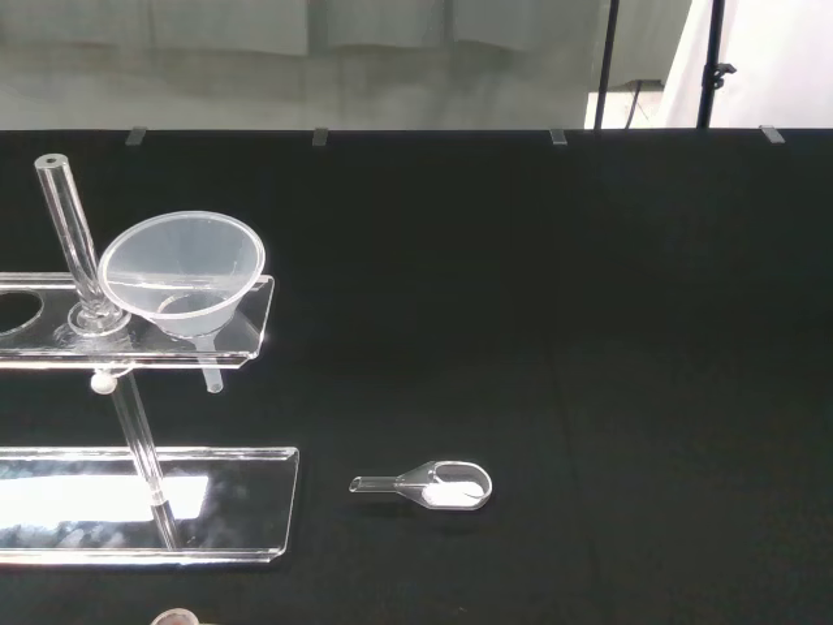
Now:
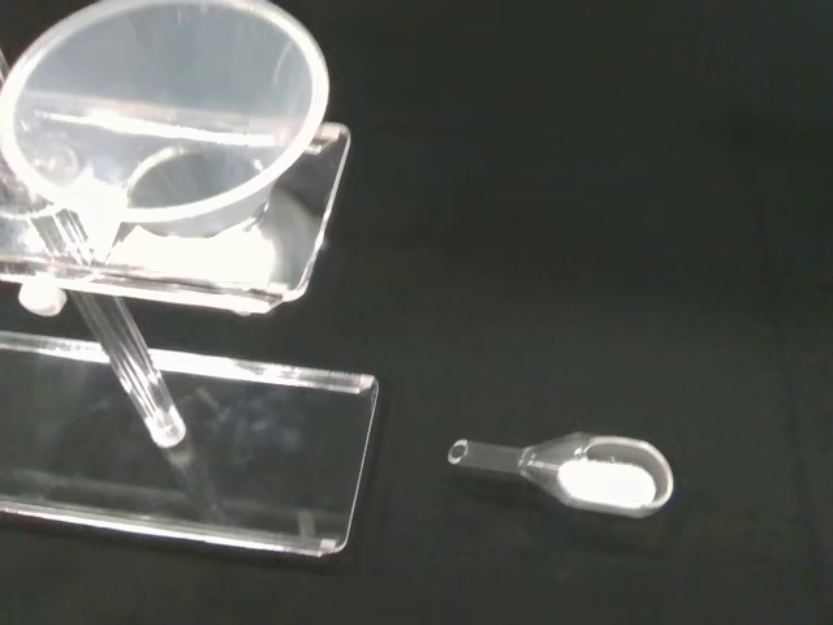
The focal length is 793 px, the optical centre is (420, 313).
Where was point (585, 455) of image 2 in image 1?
[435, 474]
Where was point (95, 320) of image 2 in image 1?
[121, 408]
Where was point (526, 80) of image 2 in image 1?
[386, 253]
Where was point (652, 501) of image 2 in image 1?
[481, 499]
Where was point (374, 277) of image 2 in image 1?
[290, 387]
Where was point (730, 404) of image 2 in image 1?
[529, 441]
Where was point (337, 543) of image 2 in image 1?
[279, 549]
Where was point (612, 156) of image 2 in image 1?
[447, 298]
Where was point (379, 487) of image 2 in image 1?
[304, 515]
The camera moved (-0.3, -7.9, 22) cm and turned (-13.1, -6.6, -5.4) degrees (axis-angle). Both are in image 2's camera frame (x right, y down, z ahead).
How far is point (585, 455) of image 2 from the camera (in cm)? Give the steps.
Same point in image 1: (435, 474)
Lens distortion: small
Corrected for the turn = (435, 474) rotated by (13.1, 6.6, 5.4) degrees = (519, 296)
Shift in y = 296 − 455 = -159 px
Pixels from centre = 296 − 313 = -17 px
Depth = (focal length × move down − pixels from centre × move ahead) ÷ shift = (793 × (-7.9) − (-17) × 22) ÷ (-159) = (-6264.7 − (-374)) ÷ (-159) = -5890.7 ÷ (-159) = 37.0 cm
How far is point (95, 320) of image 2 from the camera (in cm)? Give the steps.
Same point in image 1: (121, 408)
Lens distortion: small
Corrected for the turn = (121, 408) rotated by (13.1, 6.6, 5.4) degrees = (222, 202)
Shift in x = 222 − 95 = 127 px
Pixels from centre = 222 − 420 = -198 px
Depth = (focal length × move right − pixels from centre × move ahead) ÷ shift = (793 × (-0.3) − (-198) × 22) ÷ 127 = (-237.9 − (-4356)) ÷ 127 = 4118.1 ÷ 127 = 32.4 cm
